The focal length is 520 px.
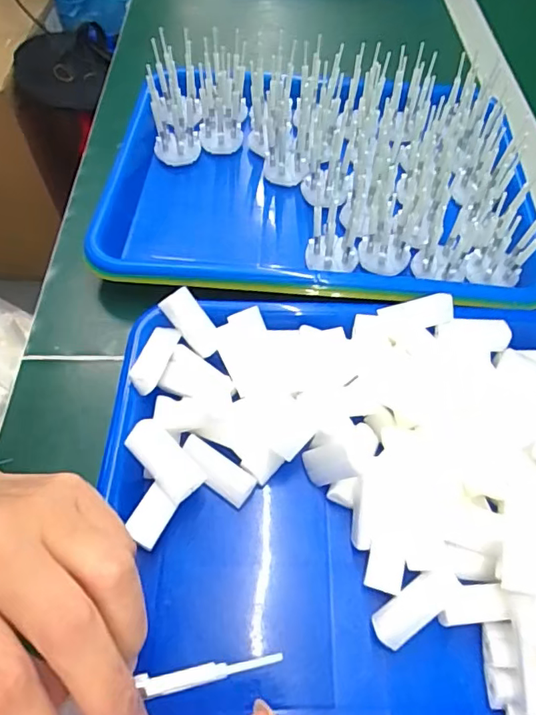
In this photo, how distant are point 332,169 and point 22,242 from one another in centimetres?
93.4

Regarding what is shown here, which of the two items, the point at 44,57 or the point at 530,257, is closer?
the point at 530,257

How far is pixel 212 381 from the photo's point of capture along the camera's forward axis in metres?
0.323

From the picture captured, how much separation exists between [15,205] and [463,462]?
3.457 feet

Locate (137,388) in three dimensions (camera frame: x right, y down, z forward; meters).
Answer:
(-0.075, 0.017, 0.305)

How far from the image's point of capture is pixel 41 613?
0.578 feet

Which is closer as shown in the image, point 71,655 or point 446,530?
point 71,655

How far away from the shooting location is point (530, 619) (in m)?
0.237

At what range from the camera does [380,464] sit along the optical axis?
11.54 inches

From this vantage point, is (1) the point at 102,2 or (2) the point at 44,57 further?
(1) the point at 102,2

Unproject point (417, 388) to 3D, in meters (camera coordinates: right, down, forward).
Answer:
(0.087, 0.017, 0.301)

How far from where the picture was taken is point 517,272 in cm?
35.5

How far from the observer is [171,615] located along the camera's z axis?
27.5 cm

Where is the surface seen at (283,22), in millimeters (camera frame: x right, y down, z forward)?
(21, -459, 669)

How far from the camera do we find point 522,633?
23.5 centimetres

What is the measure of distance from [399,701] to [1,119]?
3.292 feet

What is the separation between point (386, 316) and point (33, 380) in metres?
0.229

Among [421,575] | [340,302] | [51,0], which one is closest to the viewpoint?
[421,575]

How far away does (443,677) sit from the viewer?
0.869 feet

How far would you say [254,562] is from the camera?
0.935 ft

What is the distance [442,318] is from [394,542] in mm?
140

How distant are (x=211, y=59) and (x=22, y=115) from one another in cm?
59.8

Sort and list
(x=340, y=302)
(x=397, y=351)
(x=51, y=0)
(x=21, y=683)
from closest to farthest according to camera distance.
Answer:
(x=21, y=683)
(x=397, y=351)
(x=340, y=302)
(x=51, y=0)
